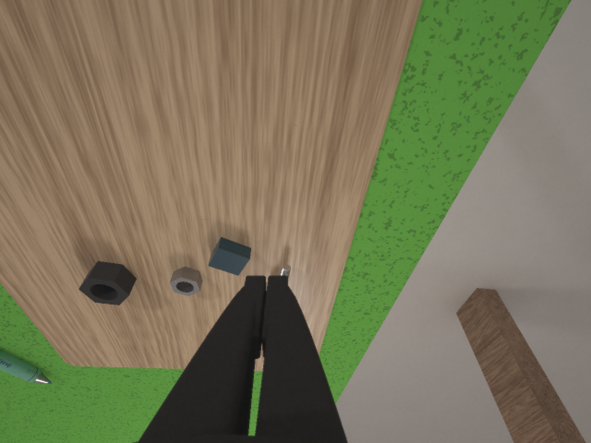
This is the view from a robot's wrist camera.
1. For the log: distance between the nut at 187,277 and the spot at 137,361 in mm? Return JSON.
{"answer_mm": 223}
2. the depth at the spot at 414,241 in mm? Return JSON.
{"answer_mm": 292}
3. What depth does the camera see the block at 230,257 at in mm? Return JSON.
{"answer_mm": 281}
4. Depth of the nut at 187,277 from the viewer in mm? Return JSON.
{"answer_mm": 302}
